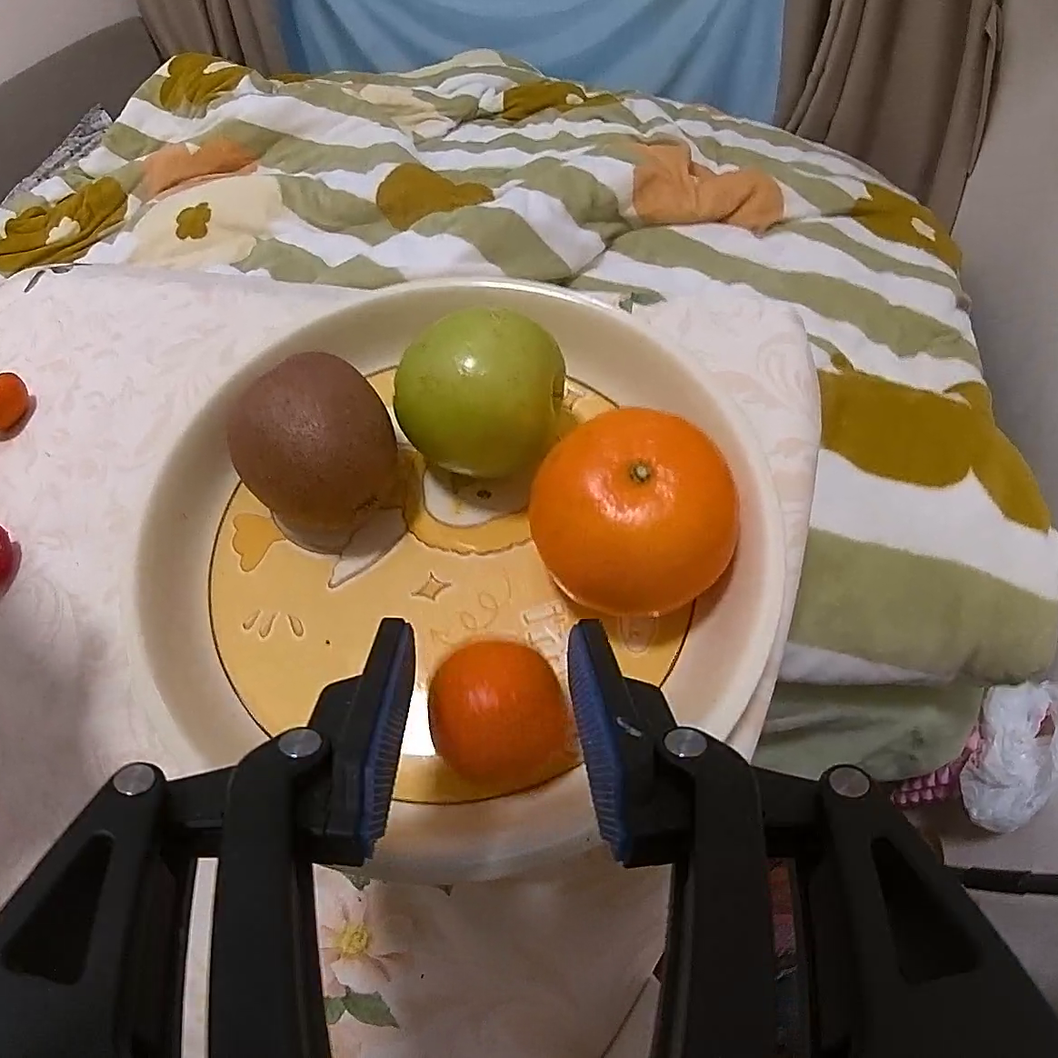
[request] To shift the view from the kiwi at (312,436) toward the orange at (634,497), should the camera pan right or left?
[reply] Right.
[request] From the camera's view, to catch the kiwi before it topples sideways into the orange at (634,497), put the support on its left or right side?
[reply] Right.
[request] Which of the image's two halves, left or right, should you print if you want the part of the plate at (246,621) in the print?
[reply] Left.
